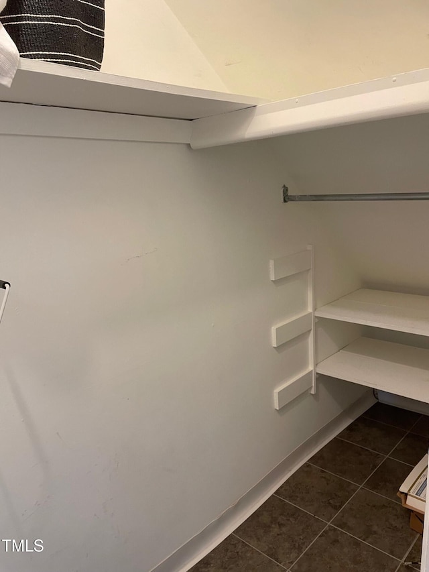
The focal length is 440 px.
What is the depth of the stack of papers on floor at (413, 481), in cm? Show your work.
Edges: (426, 453), (422, 515)
True size ≈ 25.4 cm
Apparent size = √((426 − 422)² + (515 − 453)²) = 62 px
Depth = focal length × true size ÷ apparent size = 440 × 25.4 ÷ 62 = 180.3 cm
